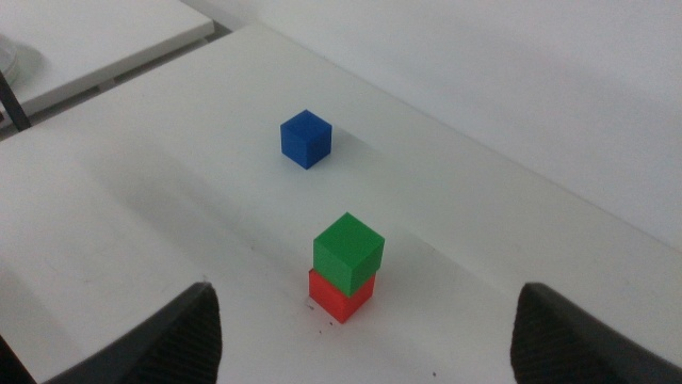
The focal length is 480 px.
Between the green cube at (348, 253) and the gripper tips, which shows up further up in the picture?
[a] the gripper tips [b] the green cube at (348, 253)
b
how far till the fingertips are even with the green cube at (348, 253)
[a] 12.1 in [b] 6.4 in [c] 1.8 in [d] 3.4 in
a
